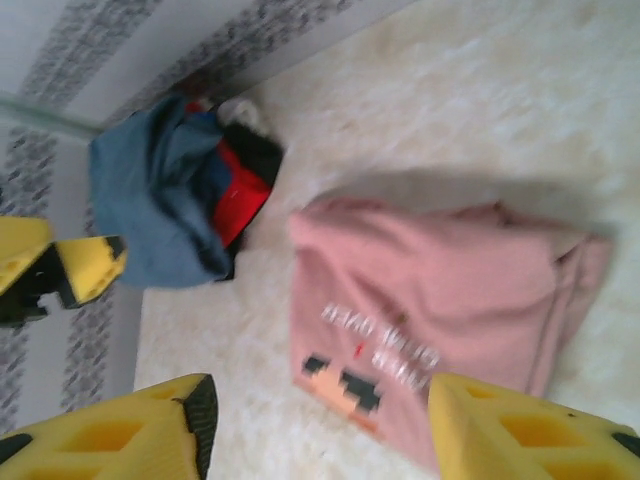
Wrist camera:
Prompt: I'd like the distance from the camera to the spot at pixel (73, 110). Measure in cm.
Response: 69.9 centimetres

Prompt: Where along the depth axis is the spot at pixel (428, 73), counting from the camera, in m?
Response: 0.371 metres

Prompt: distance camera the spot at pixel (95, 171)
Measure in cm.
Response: 55.9 centimetres

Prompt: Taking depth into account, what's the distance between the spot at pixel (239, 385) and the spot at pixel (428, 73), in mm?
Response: 431 millimetres

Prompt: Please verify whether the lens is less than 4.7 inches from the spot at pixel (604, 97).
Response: no

